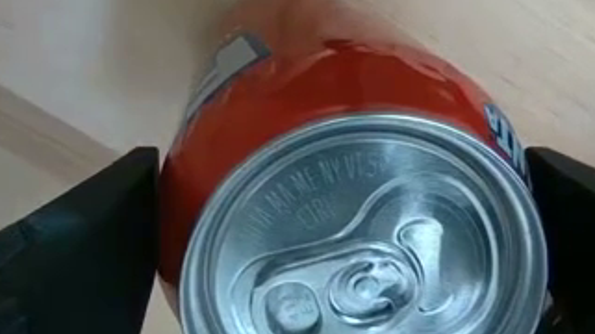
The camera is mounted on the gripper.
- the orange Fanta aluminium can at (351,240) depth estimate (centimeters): 8.7
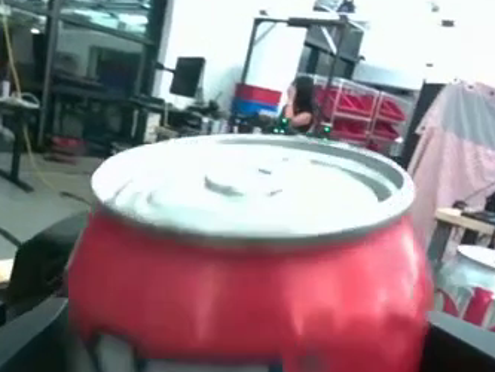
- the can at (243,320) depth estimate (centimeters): 6.5
